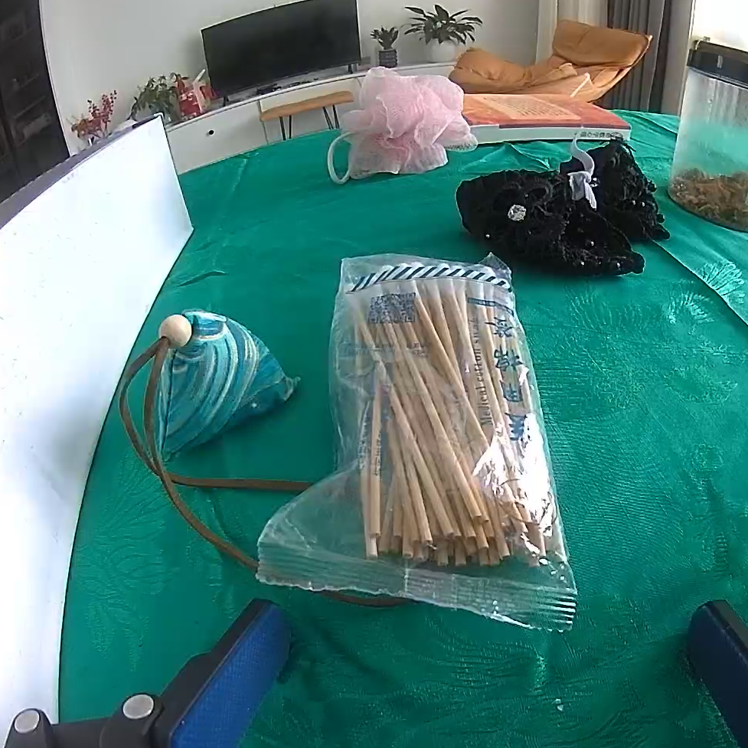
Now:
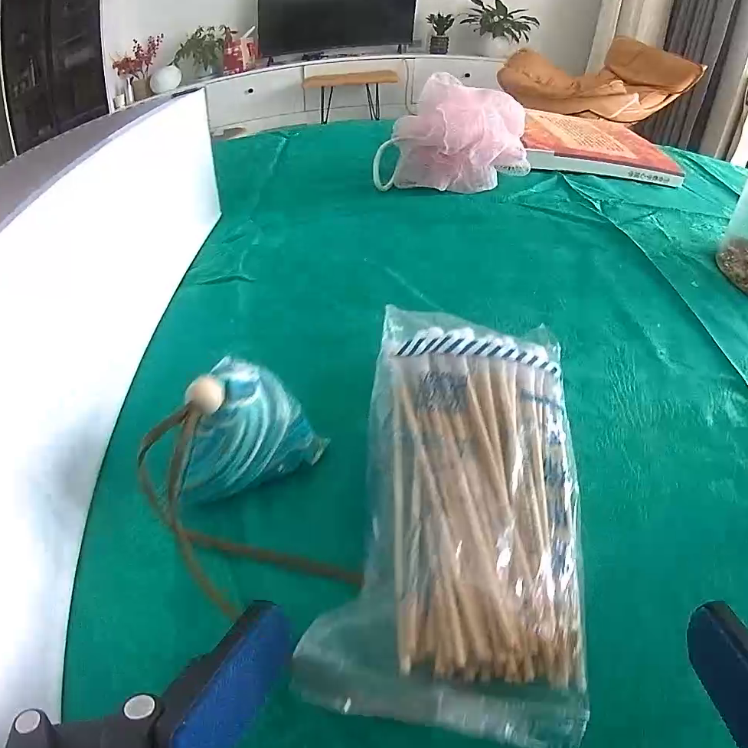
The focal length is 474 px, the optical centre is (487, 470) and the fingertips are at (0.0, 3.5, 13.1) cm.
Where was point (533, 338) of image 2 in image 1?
[482, 263]
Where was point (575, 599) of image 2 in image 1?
[542, 471]
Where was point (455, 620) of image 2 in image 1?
[419, 501]
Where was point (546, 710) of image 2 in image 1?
[527, 588]
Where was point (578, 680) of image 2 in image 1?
[556, 550]
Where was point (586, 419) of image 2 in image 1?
[545, 330]
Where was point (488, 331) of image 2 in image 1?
[438, 261]
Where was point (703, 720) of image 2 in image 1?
[706, 589]
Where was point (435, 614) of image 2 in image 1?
[399, 499]
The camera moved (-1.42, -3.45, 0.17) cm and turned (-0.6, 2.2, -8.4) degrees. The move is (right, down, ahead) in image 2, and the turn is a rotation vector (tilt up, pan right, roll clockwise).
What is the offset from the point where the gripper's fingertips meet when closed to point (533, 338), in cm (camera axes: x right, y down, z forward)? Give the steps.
Match in image 1: (482, 263)
Lens distortion: too large to triangulate
Estimated depth ≈ 20.6 cm
Right of the camera ≈ 2.1 cm
Down from the camera ≈ -5.9 cm
Offset = (right, down, depth) − fingertips = (2.1, -5.9, 20.6) − (0.0, 3.5, 13.1) = (2.1, -9.4, 7.5) cm
Is that point where the fingertips would close? no
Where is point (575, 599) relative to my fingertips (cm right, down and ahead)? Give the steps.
Match in image 1: (542, 471)
Lens distortion: small
Corrected for the turn = (542, 471) rotated by (0.6, -2.2, 8.4) degrees = (523, 473)
Parallax in y = 473 − 599 = -126 px
Pixels from centre = 473 − 470 = 3 px
Depth = (focal length × move down − pixels from centre × move ahead) / parallax = (474 × (-3.45) − 3 × 0.17) / (-126) = (-1635.3 − 0.51) / (-126) = -1635.81 / (-126) = 13.0 cm
Right of the camera ≈ 2.5 cm
Down from the camera ≈ 3.7 cm
Offset = (right, down, depth) − fingertips = (2.5, 3.7, 13.0) − (0.0, 3.5, 13.1) = (2.5, 0.2, -0.1) cm
Is that point where the fingertips would close? maybe
